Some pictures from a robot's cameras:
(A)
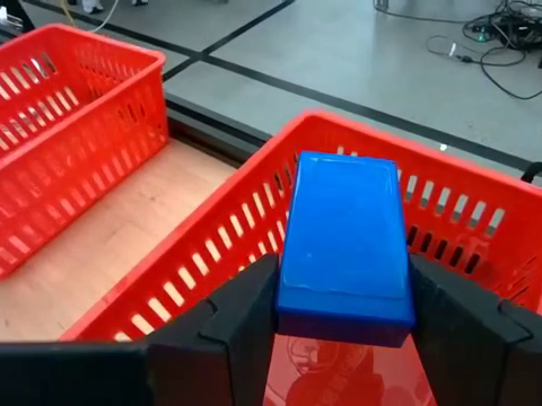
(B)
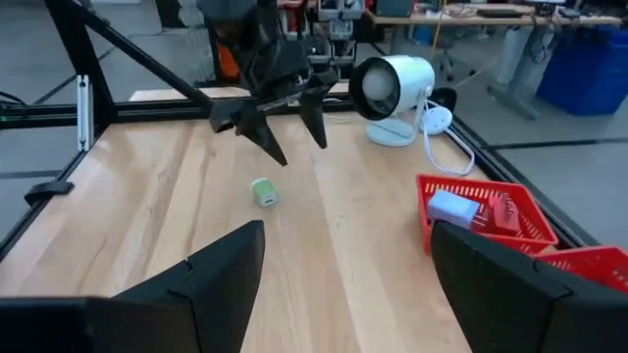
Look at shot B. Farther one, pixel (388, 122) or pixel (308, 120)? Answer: pixel (388, 122)
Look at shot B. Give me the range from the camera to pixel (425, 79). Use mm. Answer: roughly 564 millimetres
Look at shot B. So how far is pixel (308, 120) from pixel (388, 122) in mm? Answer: roughly 277 millimetres
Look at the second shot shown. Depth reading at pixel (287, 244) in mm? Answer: roughly 417 millimetres
